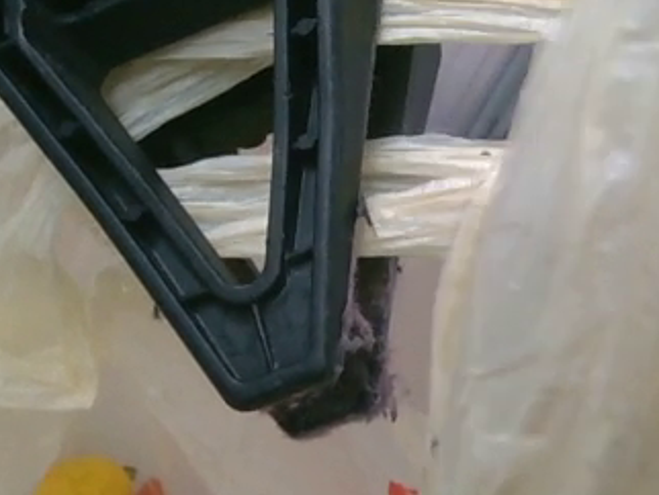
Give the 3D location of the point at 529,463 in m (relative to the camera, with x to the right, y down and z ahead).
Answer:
(0.019, 0.020, 0.074)

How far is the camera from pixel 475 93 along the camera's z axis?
866mm

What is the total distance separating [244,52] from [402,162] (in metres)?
0.032

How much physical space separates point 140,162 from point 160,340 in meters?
0.362

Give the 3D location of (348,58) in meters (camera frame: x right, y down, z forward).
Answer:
(0.003, -0.025, 0.109)

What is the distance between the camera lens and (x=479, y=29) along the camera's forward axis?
11.4cm

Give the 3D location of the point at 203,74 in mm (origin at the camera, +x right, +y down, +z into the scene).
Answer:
(-19, -27, 132)

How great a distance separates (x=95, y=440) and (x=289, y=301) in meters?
0.332

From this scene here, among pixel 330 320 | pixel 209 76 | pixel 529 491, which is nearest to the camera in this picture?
pixel 529 491

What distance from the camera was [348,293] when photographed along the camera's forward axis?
108mm

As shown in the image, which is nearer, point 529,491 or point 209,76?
point 529,491

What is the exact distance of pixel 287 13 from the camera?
0.109 m

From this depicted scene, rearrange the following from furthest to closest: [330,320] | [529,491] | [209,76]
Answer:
[209,76]
[330,320]
[529,491]

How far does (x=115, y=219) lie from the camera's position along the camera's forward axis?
11.9cm

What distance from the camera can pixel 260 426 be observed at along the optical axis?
452mm

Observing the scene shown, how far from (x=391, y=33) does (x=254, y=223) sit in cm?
3.4

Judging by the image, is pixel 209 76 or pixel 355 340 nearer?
pixel 355 340

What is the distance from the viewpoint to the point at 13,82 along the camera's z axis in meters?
0.123

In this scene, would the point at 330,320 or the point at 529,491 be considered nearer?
the point at 529,491

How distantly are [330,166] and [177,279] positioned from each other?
26 millimetres

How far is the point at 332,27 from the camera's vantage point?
10.7 cm

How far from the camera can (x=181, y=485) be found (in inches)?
16.03
